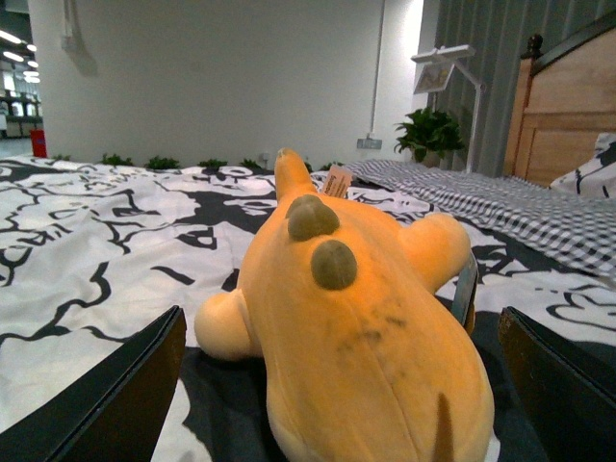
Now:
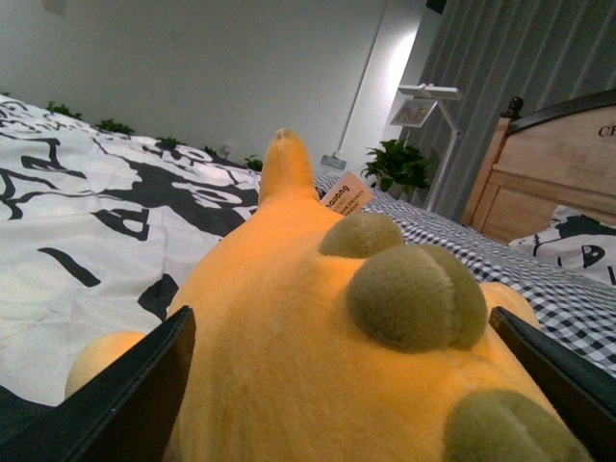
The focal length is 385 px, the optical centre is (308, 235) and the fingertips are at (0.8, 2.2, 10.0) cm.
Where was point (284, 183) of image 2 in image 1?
[288, 186]
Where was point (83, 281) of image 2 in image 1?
[184, 282]
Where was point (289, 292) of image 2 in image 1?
[278, 262]
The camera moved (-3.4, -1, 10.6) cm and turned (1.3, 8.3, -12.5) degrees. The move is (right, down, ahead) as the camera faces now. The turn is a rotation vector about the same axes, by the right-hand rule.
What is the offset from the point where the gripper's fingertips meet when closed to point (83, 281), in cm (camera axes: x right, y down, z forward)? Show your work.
Same point in image 1: (184, 282)
Lens distortion: small, but there's too little parallax to triangulate reliably
Depth by eye ≈ 25.7 cm
Right of the camera ≈ -15.2 cm
Down from the camera ≈ 3.1 cm
From the fingertips = (right, down, depth) − fingertips = (-15.2, 3.1, 25.7) − (0.8, 2.2, 10.0) = (-16.0, 0.9, 15.7) cm
If I closed now, would that point be between the fingertips? no
